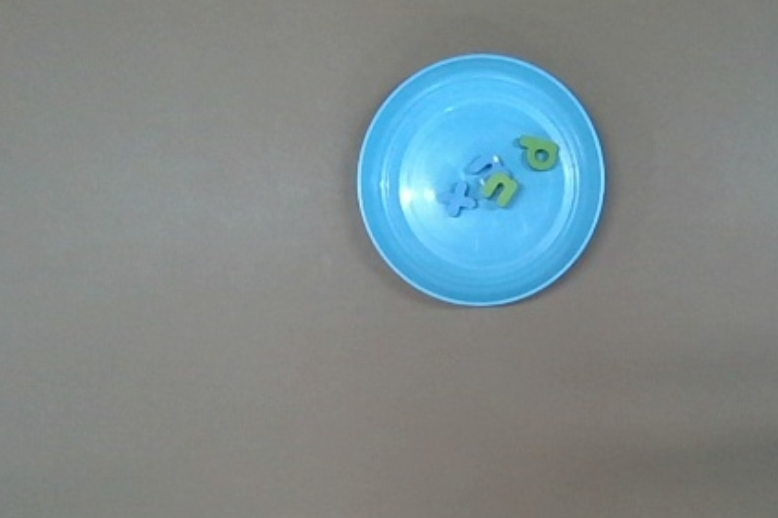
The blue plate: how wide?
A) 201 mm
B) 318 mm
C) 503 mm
A)
